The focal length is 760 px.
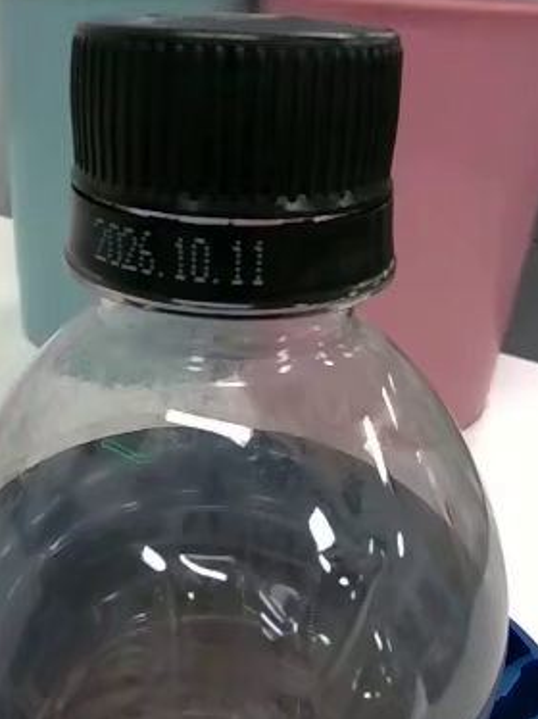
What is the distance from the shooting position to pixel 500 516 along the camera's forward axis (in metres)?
0.373

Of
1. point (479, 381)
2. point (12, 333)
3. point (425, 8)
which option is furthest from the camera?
point (12, 333)

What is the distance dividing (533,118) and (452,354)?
121mm

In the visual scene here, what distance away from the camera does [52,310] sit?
1.493ft

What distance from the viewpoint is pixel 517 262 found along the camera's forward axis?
0.399 metres

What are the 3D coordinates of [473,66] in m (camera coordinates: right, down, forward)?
(0.086, -0.123, 0.320)

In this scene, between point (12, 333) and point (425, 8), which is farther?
point (12, 333)

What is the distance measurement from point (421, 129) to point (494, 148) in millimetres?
36

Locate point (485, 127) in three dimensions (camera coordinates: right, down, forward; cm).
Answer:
(9.4, -10.2, 33.6)

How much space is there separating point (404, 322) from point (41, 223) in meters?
0.214

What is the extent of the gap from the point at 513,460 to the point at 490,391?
73 mm

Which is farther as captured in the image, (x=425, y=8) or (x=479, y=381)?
(x=479, y=381)

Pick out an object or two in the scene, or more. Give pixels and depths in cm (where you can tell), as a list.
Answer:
- PET bottle (225,521)
- pink bin (494,158): 34.5 cm

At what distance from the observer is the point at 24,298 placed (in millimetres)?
476

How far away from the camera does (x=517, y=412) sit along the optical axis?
1.506 feet

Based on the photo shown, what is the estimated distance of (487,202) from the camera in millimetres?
356

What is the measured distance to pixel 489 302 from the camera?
0.393 m

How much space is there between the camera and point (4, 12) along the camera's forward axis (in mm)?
384
